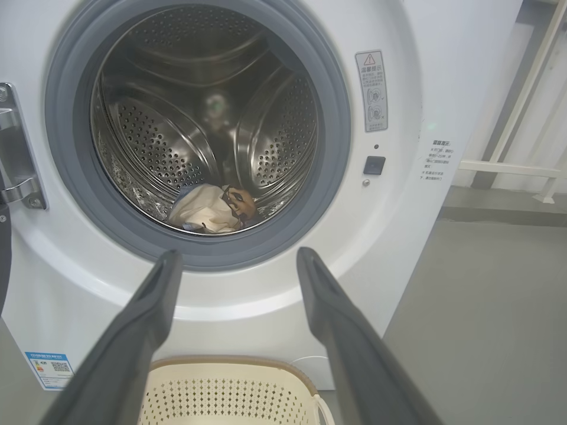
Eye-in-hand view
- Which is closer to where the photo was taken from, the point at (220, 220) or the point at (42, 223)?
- the point at (42, 223)
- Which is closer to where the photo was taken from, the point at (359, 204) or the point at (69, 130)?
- the point at (69, 130)
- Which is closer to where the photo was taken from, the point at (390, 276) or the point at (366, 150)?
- the point at (366, 150)
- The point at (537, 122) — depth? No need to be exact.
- 1.30 meters
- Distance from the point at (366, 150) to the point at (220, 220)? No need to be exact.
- 0.25 meters
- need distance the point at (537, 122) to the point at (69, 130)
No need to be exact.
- 1.68 meters
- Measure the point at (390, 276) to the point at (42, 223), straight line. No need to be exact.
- 0.44 meters
